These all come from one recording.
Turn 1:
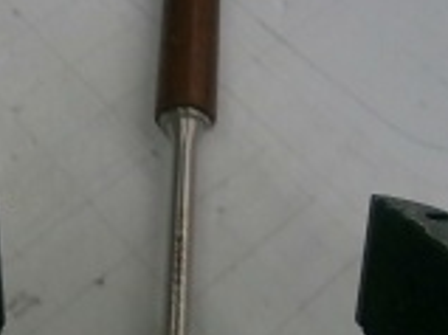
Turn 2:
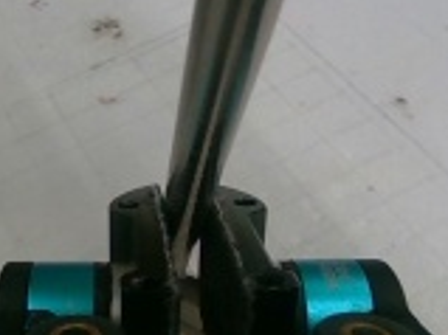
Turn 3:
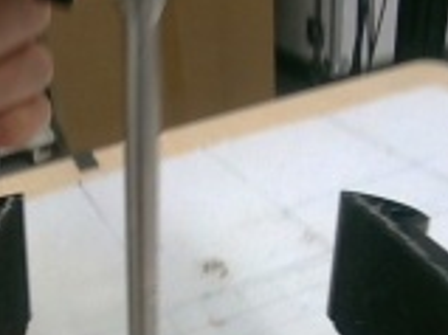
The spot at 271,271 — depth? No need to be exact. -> 411 mm
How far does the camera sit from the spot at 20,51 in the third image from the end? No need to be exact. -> 184 mm
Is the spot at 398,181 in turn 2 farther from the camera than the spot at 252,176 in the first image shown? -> Yep
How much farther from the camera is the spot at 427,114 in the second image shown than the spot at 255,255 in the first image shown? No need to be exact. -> 130 mm
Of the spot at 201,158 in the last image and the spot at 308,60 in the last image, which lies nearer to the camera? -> The spot at 201,158 in the last image
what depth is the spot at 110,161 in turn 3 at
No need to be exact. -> 607 mm
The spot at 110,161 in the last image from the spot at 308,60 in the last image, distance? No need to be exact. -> 1896 mm
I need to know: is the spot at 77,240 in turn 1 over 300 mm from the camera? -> Nope
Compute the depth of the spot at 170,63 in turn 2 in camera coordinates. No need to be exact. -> 321 mm
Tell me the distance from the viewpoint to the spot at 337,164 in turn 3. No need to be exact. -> 540 mm
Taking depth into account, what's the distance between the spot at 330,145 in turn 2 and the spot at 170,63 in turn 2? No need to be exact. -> 94 mm
